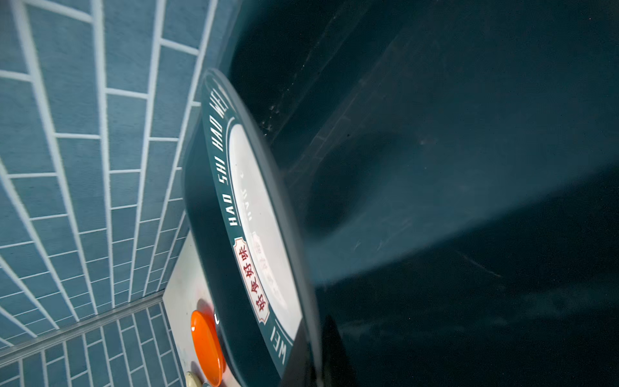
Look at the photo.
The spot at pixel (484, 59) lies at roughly 5 inches from the camera.
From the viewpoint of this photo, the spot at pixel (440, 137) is 5 inches away.
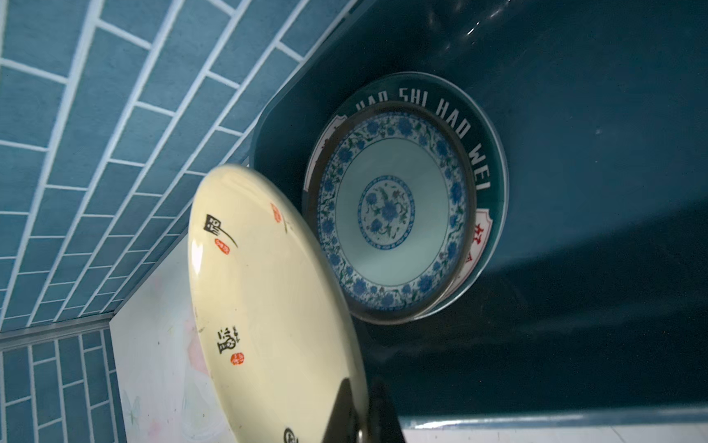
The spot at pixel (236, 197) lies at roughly 5 inches from the camera.
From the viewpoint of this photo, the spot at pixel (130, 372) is 24 inches away.
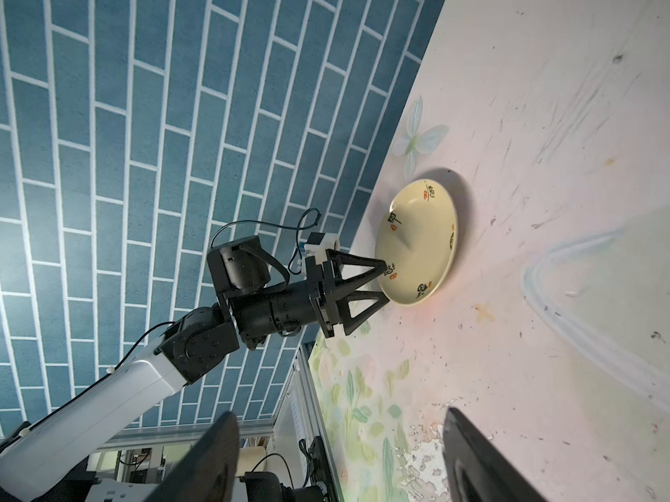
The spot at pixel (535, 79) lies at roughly 10 inches from the camera.
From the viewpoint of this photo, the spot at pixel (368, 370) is 17 inches away.
